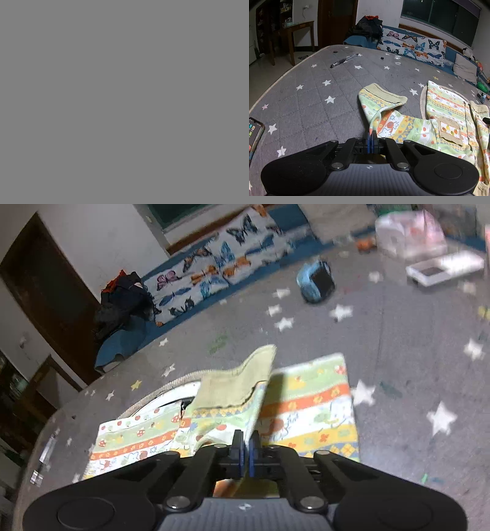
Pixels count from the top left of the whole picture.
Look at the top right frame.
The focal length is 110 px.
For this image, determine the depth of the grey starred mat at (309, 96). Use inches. 9.3 inches
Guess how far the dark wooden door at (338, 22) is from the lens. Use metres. 1.694 metres
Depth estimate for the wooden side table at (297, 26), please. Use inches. 52.7 inches
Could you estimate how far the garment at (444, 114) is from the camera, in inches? 9.9 inches
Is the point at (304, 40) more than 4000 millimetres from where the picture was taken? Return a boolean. False
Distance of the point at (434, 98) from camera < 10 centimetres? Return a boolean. False
